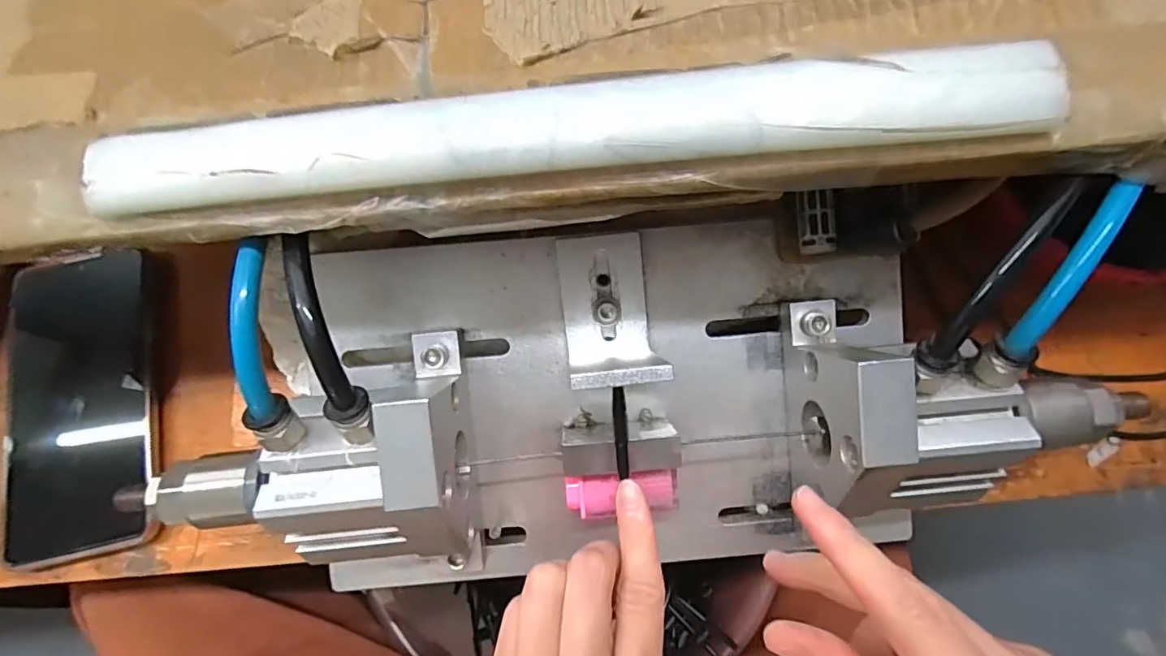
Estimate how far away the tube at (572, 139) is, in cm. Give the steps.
Edge pixels: (83, 175), (1067, 85)
True span ≈ 29.9 cm
Span in pixels = √((1067 − 83)² + (175 − 85)²) = 988 px
Focal length ≈ 540 px
Distance = focal length × true span / span in pixels = 540 × 29.9 / 988 = 16.3 cm
